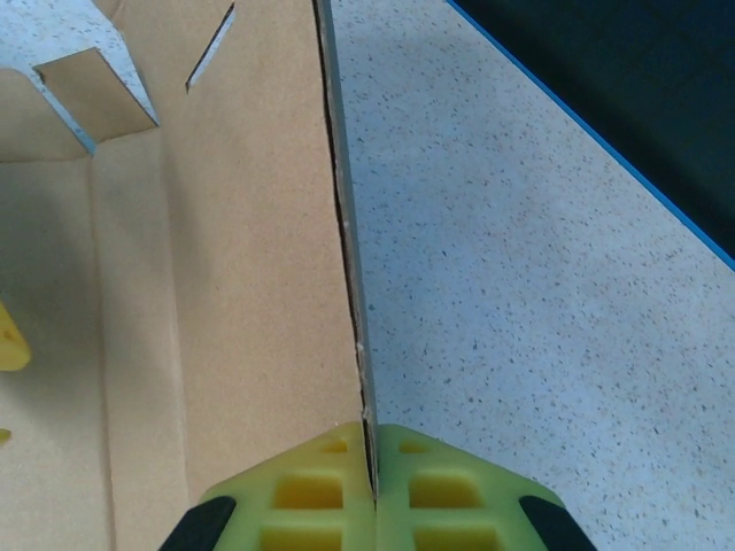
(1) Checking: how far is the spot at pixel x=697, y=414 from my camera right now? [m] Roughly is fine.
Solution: 0.33 meters.
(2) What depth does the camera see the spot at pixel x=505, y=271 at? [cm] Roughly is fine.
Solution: 34 centimeters.
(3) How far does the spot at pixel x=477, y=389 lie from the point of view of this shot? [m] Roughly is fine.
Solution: 0.31 meters.
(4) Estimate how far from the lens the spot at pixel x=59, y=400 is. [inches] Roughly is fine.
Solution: 9 inches.
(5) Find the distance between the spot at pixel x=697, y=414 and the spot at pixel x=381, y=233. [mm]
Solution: 270 millimeters.
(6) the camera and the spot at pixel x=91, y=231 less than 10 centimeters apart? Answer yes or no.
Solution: No.
